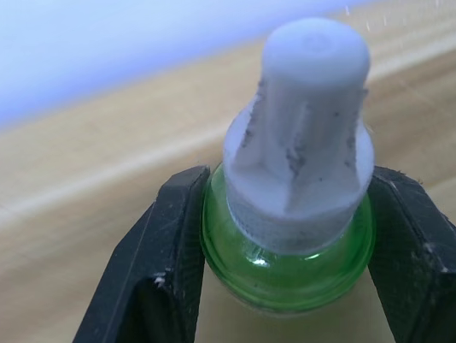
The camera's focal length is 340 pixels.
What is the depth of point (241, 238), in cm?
6.9
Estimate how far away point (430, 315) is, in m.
0.061
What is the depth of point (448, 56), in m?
0.178
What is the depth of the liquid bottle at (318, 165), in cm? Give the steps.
Real span ≈ 2.8 cm
Edge pixels: (222, 164), (373, 167)
Apparent span = √((373 - 222)² + (167 - 164)²) = 151 px
Distance = focal length × real span / apparent span = 340 × 2.8 / 151 = 6.3 cm
